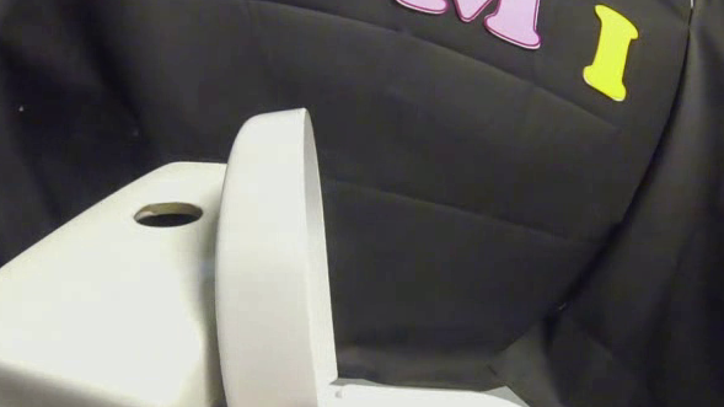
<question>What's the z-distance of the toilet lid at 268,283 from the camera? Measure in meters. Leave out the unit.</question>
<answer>0.133</answer>
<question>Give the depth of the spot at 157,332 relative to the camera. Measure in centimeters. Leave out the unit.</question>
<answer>13.1</answer>
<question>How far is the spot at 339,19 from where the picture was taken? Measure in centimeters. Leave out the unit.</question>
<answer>68.9</answer>
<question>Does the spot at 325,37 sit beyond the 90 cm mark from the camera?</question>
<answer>No</answer>
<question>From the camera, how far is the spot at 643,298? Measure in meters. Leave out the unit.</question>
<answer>0.923</answer>
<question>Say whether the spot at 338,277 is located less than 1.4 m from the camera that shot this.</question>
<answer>Yes</answer>
